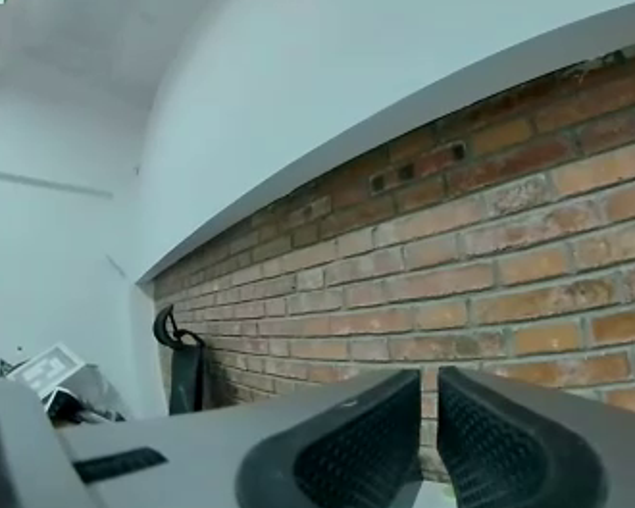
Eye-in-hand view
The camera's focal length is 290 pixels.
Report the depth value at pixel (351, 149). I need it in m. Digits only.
0.582
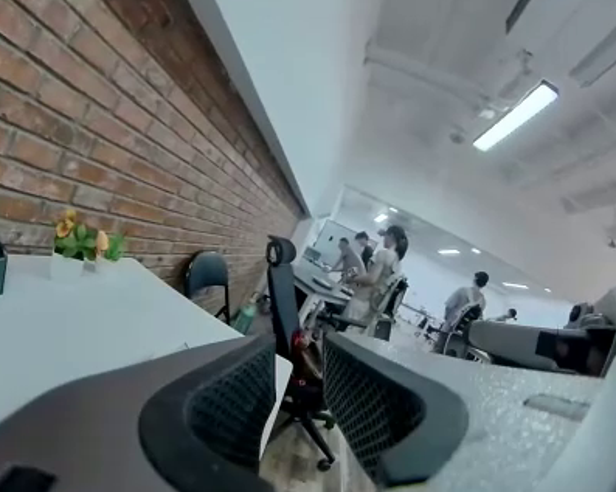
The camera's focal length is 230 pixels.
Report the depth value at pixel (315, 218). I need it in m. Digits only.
3.510
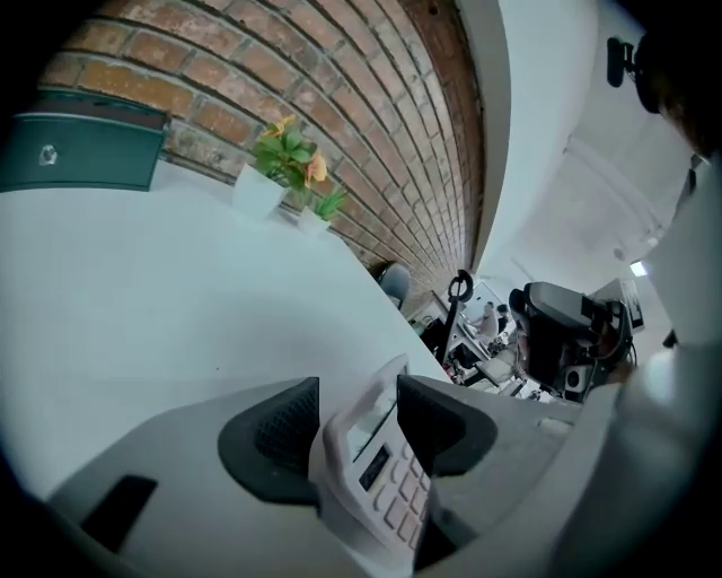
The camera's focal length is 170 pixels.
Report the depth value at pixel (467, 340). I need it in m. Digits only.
1.464
